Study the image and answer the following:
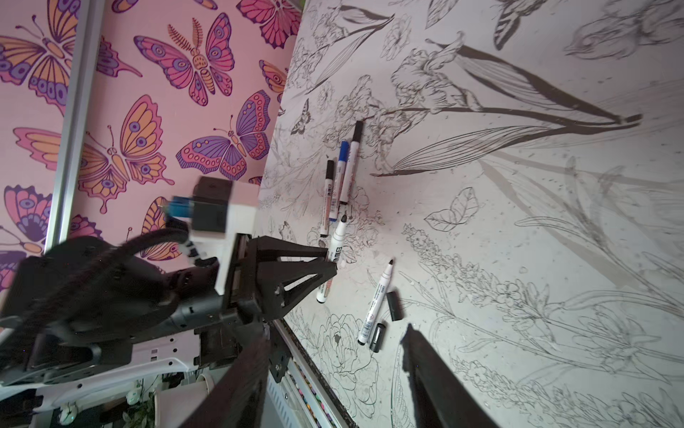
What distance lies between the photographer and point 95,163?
529 millimetres

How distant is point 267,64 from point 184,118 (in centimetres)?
26.4

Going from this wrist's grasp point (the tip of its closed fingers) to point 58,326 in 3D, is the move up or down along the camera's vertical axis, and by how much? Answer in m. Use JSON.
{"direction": "down", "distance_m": 0.019}

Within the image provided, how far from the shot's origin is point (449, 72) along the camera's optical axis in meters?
0.315

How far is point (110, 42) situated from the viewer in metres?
0.492

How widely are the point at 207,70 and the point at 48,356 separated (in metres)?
0.599

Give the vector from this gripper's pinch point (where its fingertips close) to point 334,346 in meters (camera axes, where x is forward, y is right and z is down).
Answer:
(0.308, -0.001, 0.166)

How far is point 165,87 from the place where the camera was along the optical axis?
562 millimetres

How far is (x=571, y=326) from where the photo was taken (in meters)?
0.205

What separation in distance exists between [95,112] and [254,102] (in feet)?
1.121

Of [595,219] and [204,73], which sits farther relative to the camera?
[204,73]

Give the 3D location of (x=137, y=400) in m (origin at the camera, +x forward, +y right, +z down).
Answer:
(0.684, -0.562, 0.512)

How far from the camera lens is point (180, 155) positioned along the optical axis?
61.9cm

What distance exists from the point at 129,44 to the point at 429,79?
0.611m

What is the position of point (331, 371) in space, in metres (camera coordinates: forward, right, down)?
(0.399, -0.007, 0.252)

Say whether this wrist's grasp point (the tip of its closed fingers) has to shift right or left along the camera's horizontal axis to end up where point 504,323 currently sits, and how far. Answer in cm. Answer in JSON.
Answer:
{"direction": "right", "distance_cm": 16.9}

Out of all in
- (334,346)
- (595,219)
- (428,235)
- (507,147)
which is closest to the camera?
(595,219)

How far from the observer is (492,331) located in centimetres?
24.5

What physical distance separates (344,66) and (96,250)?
463 mm

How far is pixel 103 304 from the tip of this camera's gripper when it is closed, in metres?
0.171

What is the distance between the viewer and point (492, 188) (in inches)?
10.32

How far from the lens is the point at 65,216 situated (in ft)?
1.661

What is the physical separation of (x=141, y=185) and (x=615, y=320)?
812mm

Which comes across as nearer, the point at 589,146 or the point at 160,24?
the point at 589,146

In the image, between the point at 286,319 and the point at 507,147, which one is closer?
the point at 507,147

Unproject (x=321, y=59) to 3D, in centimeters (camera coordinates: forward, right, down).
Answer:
(53.9, -3.2, -31.1)

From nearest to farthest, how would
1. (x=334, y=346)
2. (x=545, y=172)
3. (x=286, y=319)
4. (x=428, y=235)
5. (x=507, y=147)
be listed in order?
(x=545, y=172), (x=507, y=147), (x=428, y=235), (x=334, y=346), (x=286, y=319)
